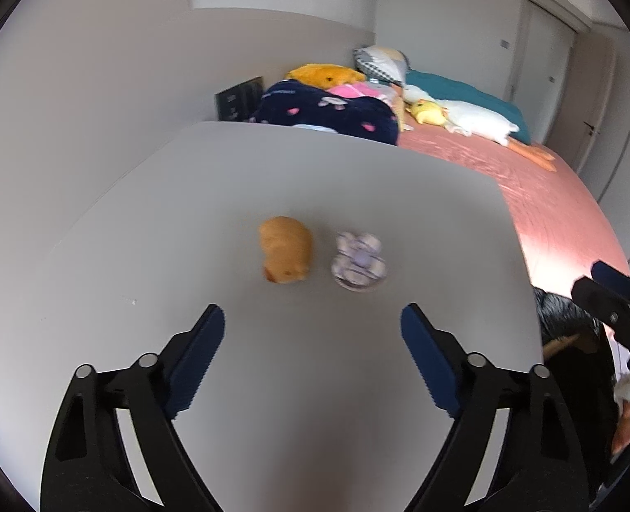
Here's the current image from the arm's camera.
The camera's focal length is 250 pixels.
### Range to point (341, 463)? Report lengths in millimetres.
Approx. 102mm.

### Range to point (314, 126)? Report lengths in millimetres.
Approx. 403mm.

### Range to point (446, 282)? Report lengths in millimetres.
Approx. 179mm.

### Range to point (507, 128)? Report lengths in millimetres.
Approx. 1049mm.

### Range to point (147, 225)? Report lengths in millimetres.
Approx. 208mm.

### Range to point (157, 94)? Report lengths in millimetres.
Approx. 262mm.

